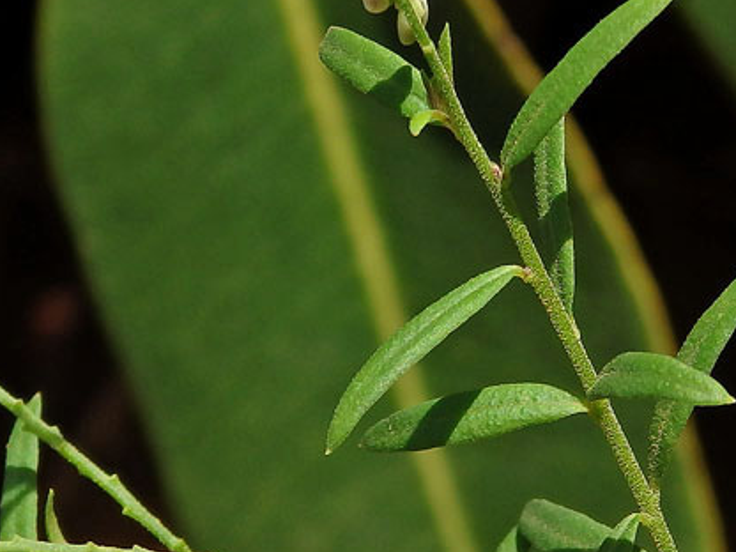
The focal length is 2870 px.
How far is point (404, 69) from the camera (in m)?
0.167
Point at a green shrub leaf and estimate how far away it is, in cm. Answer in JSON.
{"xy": [471, 416], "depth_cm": 17.1}
